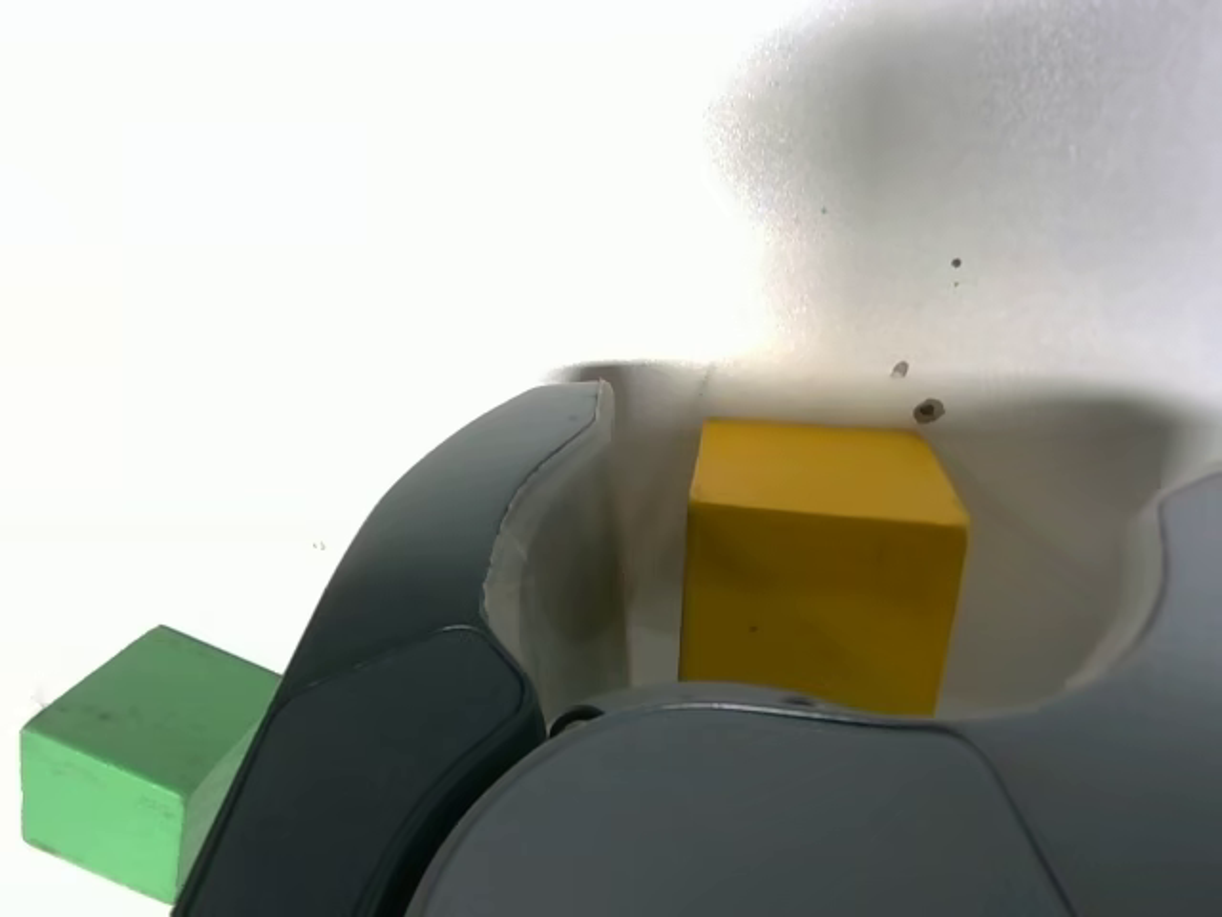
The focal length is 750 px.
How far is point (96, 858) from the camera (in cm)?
17.1
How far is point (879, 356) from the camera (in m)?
0.134
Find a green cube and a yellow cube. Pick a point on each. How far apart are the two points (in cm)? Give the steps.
Green cube: pixel (128, 763), depth ≈ 16.0 cm
Yellow cube: pixel (825, 530), depth ≈ 10.8 cm
Gap across the image ≈ 14.6 cm
Depth gap = 16.0 - 10.8 = 5.2 cm
Straight-line distance = √(gap across the image² + depth gap²) = √(14.6² + 5.2²) = 15.5 cm
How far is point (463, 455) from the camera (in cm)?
10.0
